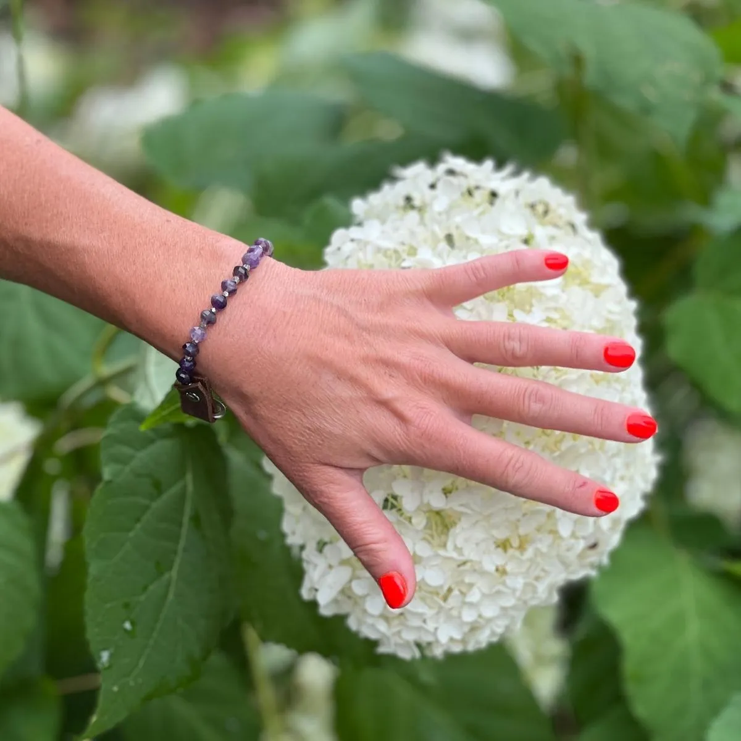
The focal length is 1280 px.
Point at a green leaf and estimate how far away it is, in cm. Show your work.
Location: (153, 562)
Edge pixels: (136, 708), (167, 426)
Apparent size = √((167 - 136)² + (708 - 426)²) = 284 px
Real size ≈ 11.8 cm
Depth = focal length × real size / apparent size = 1280 × 11.8 / 284 = 53.2 cm
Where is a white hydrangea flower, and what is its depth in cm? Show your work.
Location: (451, 510)
Edge pixels: (451, 651), (514, 170)
Apparent size = √((514 - 451)² + (651 - 170)²) = 485 px
Real size ≈ 19.8 cm
Depth = focal length × real size / apparent size = 1280 × 19.8 / 485 = 52.3 cm
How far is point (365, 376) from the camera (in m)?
0.460
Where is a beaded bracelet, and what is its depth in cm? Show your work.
Location: (186, 369)
Edge pixels: (186, 414), (255, 240)
Apparent size = √((255 - 186)² + (414 - 240)²) = 187 px
Real size ≈ 6.9 cm
Depth = focal length × real size / apparent size = 1280 × 6.9 / 187 = 47.2 cm
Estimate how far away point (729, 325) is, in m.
0.682
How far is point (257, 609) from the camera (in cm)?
57.3
